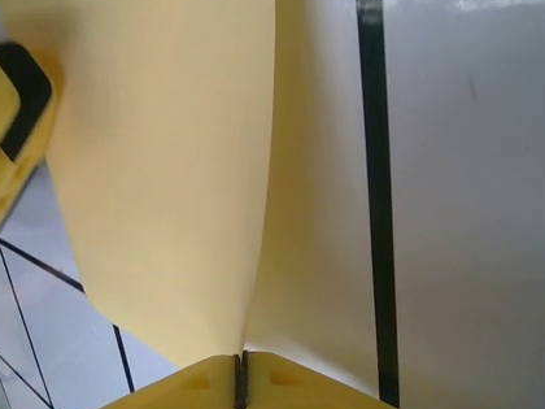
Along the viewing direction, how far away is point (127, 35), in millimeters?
It's about 99 millimeters away.
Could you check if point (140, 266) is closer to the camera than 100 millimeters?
No
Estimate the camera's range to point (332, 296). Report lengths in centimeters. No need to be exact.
Roughly 9 centimeters.
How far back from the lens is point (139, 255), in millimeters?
That's 127 millimeters.
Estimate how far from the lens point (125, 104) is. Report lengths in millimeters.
About 108 millimeters from the camera.
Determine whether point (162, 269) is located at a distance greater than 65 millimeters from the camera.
Yes
